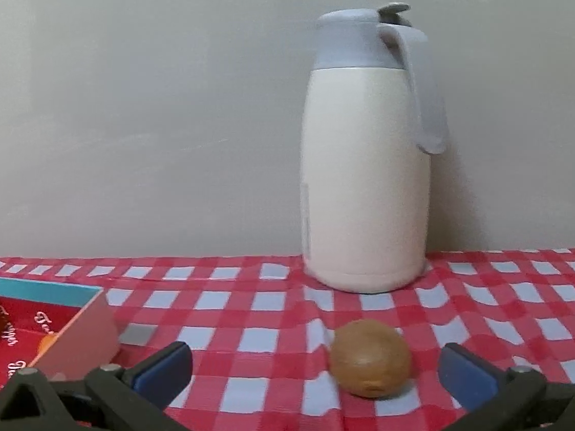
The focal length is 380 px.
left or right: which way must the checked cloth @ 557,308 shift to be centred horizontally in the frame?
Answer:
Left
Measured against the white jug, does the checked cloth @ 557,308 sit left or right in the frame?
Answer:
Right
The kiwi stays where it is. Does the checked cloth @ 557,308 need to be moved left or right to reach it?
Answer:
Left
